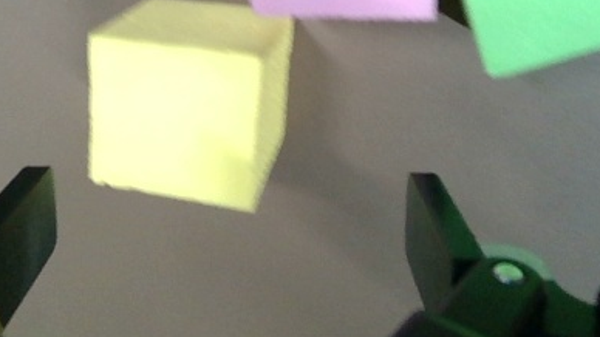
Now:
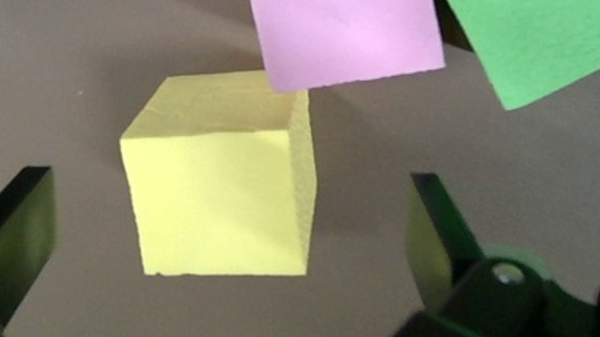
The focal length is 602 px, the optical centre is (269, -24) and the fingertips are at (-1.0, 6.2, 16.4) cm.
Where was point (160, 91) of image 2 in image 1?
[140, 5]
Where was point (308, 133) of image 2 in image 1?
[283, 73]
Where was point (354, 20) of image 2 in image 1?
out of view
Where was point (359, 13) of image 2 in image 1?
out of view
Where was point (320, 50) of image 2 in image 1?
out of view
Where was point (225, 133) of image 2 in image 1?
[198, 49]
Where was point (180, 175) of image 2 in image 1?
[144, 85]
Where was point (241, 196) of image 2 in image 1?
[203, 120]
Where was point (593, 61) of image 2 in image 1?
[588, 38]
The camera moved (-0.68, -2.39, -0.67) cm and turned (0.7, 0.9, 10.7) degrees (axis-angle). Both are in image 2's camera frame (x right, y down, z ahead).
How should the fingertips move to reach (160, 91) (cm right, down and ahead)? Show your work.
Same point in image 1: (140, 5)
Lens distortion: small
Corrected for the turn = (140, 5) rotated by (-0.7, -0.9, -10.7) degrees = (138, 37)
Shift in y = 37 − 91 = -54 px
Pixels from centre = 37 − (-24) = 61 px
Depth = (focal length × move down − pixels from centre × move ahead) ÷ shift = (602 × (-2.39) − 61 × (-0.67)) ÷ (-54) = (-1438.78 − (-40.87)) ÷ (-54) = -1397.91 ÷ (-54) = 25.9 cm
Right of the camera = (x − centre x) × depth ÷ focal length = (160 − 269) × 25.9 ÷ 602 = -4.7 cm
Down from the camera = (y − centre y) × depth ÷ focal length = (91 − (-24)) × 25.9 ÷ 602 = 4.9 cm
From the fingertips = (right, down, depth) − fingertips = (-4.7, 4.9, 25.9) − (-1.0, 6.2, 16.4) = (-3.7, -1.3, 9.5) cm
Between the fingers? no
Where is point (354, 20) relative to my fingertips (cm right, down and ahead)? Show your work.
Same point in image 1: out of view, so can't triangulate
Estimated depth ≈ 19.9 cm
Right of the camera = (x − centre x) × depth ÷ focal length = (354 − 269) × 19.9 ÷ 602 = 2.8 cm
Down from the camera = (y − centre y) × depth ÷ focal length = (20 − (-24)) × 19.9 ÷ 602 = 1.5 cm
From the fingertips = (right, down, depth) − fingertips = (2.8, 1.5, 19.9) − (-1.0, 6.2, 16.4) = (3.8, -4.7, 3.5) cm
Between the fingers? no
